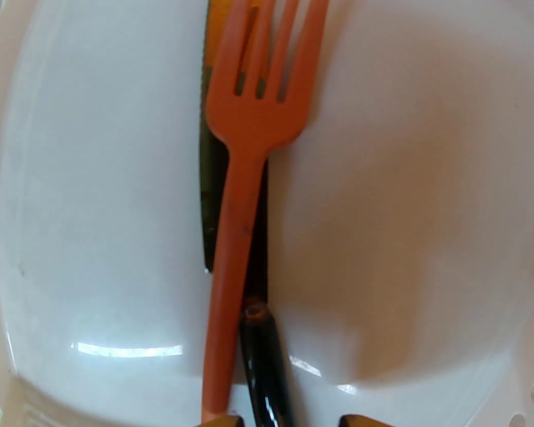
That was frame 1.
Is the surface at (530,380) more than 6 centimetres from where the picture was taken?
Yes.
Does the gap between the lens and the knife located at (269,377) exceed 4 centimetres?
Yes.
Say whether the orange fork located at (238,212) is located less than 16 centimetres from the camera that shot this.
Yes.
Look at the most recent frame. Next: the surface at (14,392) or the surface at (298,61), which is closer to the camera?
surface at (298,61)
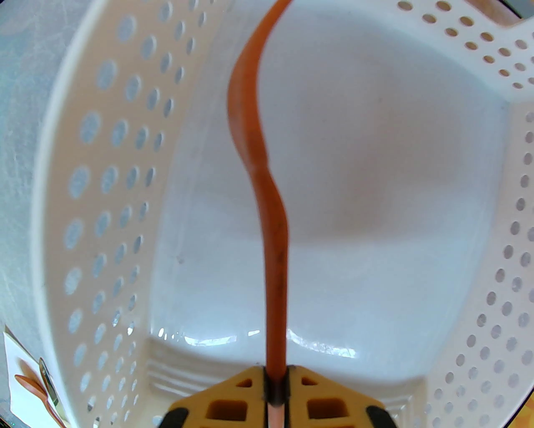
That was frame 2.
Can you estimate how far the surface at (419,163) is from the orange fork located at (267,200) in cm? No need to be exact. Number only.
10
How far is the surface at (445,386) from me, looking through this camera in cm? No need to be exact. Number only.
14
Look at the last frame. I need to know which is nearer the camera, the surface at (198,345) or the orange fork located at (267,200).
orange fork located at (267,200)
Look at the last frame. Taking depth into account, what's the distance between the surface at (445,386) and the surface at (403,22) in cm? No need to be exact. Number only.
22
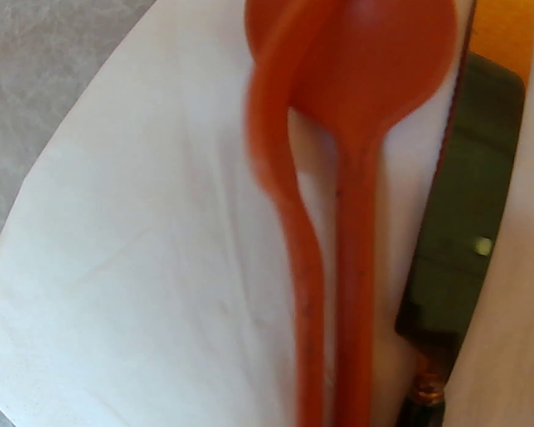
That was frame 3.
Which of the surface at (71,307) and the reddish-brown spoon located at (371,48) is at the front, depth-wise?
reddish-brown spoon located at (371,48)
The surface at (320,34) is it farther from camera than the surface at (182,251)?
No.
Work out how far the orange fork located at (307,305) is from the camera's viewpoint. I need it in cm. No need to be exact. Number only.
8
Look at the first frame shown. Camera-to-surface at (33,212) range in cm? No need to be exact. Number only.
9
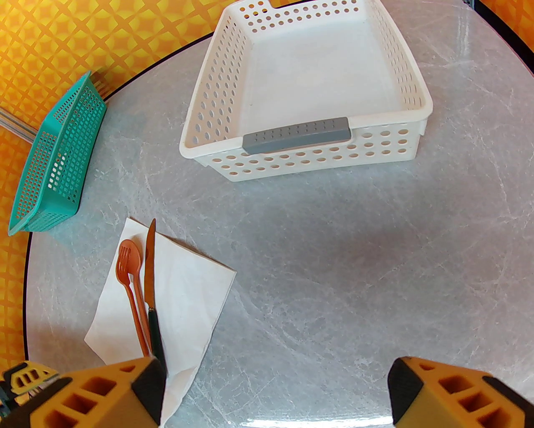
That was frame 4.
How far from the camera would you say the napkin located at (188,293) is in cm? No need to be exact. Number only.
28
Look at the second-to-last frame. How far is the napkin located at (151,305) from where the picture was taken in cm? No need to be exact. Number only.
10
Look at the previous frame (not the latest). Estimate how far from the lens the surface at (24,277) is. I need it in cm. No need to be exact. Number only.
11
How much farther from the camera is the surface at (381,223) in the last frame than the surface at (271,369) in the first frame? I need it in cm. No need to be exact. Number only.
14
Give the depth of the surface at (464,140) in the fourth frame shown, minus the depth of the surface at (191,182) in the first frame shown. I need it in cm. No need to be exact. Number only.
13
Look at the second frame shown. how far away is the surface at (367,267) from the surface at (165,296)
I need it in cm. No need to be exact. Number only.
11
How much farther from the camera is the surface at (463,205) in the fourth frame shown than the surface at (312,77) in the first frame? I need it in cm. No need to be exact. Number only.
13
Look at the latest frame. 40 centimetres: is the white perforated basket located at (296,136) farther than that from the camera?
No.
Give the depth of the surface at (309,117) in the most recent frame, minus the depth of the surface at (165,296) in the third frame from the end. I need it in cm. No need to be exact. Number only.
15
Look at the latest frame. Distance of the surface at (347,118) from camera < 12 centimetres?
No.
